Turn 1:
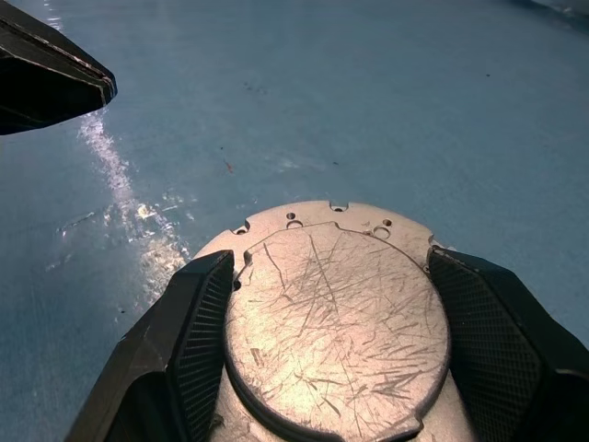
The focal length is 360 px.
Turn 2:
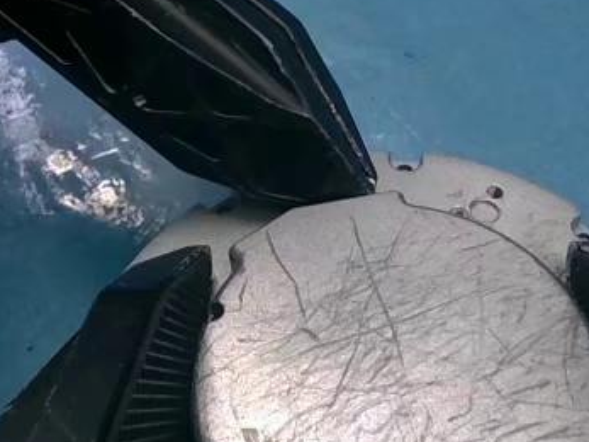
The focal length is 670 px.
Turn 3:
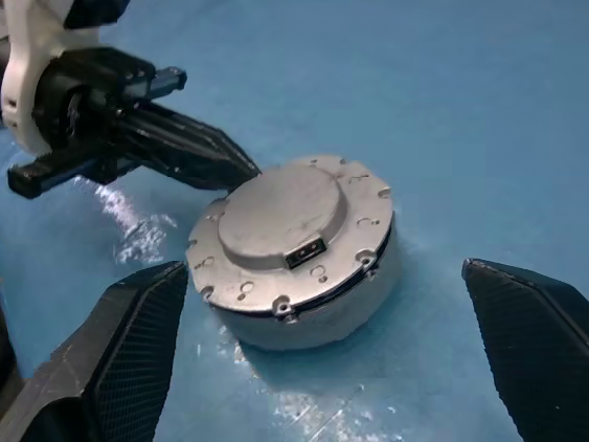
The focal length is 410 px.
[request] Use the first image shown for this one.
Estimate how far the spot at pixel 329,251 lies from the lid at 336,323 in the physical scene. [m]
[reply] ~0.022 metres
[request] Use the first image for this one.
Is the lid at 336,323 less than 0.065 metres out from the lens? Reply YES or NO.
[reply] NO
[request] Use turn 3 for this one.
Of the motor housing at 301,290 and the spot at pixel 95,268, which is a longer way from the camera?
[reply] The spot at pixel 95,268 is more distant.
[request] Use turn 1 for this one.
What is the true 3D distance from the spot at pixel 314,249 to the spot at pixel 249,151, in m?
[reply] Around 0.100 metres, point to point.
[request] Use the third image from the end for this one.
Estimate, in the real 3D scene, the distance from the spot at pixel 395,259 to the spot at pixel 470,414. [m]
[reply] I get 0.039 metres.
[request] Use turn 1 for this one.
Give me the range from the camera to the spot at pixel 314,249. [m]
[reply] Its depth is about 0.102 metres.
